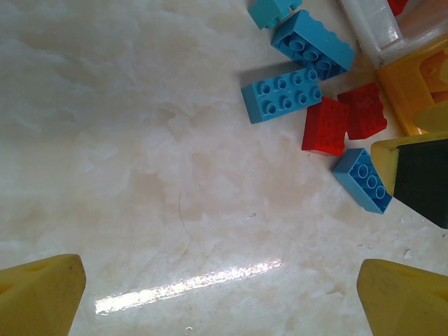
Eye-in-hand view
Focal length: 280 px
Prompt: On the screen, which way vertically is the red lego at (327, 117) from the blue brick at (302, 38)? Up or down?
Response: down

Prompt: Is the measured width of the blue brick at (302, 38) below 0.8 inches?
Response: No

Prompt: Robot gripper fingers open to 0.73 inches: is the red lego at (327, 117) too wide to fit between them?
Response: Yes

